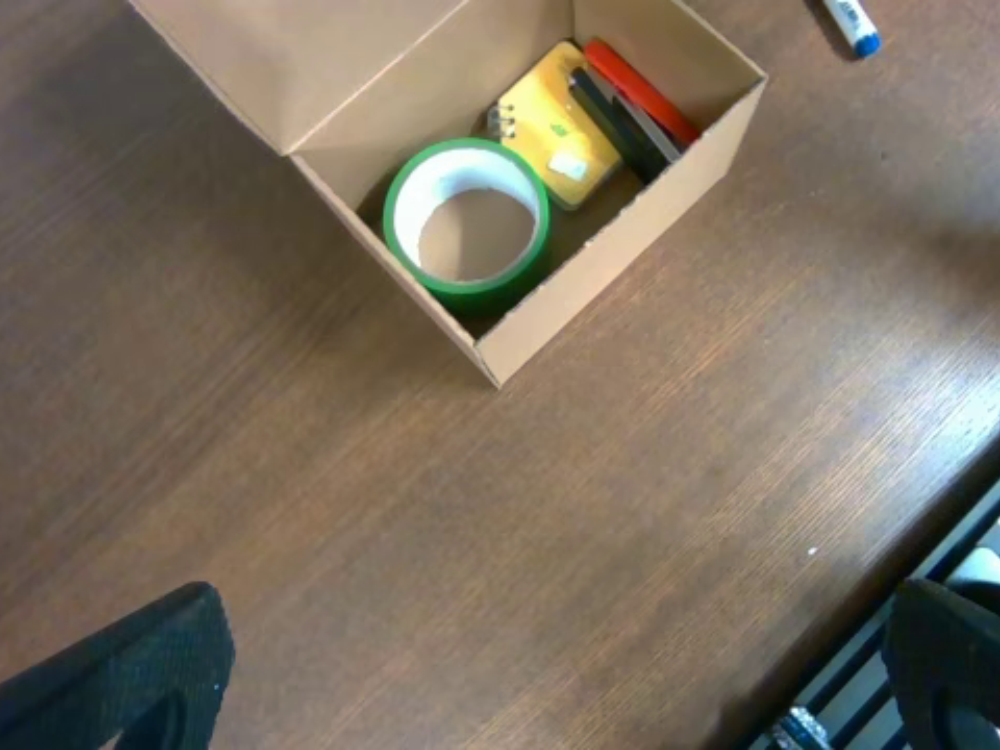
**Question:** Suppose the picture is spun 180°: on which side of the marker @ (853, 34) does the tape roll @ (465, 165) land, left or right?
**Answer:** Right

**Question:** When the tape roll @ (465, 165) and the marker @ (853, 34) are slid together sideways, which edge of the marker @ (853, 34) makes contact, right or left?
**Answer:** Left

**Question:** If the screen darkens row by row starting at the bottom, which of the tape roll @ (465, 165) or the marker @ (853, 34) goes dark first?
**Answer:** The tape roll

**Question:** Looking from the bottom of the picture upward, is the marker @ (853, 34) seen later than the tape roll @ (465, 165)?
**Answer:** Yes

